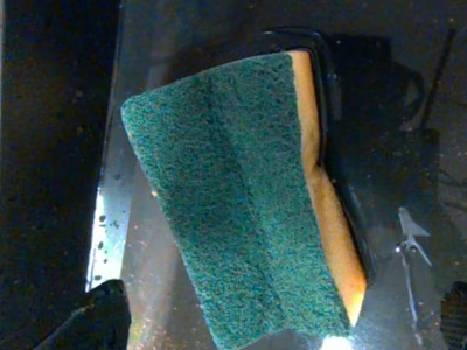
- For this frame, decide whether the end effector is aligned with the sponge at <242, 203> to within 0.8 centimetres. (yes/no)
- no
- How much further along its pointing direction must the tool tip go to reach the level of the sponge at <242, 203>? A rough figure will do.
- 1 inch more.
